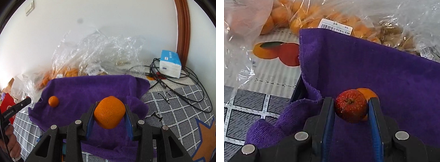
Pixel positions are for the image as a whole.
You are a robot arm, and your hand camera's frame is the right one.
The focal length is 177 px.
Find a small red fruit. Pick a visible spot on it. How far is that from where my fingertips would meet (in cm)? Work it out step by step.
Where the fingertips would meet: pixel (350, 103), depth ≈ 13.1 cm
Small red fruit: pixel (350, 109), depth ≈ 10.7 cm
Forward = object depth − fingertip depth = 10.7 − 13.1 = -2.4 cm
Right of the fingertips ≈ 0.0 cm
Down from the fingertips ≈ -0.2 cm
Straight-line distance = √(forward² + right² + down²) = √((-2.4)² + 0.0² + (-0.2)²) = 2.4 cm
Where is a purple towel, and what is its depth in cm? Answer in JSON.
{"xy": [405, 76], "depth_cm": 27.9}
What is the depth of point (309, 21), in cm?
28.9
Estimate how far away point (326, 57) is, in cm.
24.6
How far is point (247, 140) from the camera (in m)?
0.122
